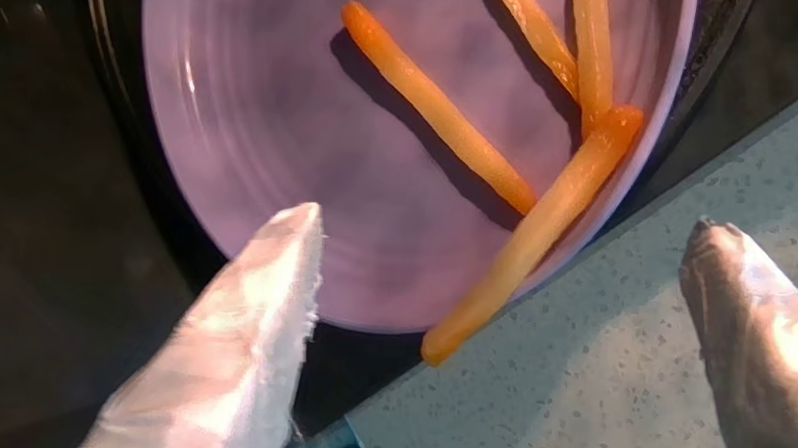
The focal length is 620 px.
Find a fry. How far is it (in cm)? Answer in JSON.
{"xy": [399, 69], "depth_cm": 19.0}
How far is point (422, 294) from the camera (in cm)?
20.2
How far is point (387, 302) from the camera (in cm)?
20.6
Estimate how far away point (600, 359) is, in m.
0.250
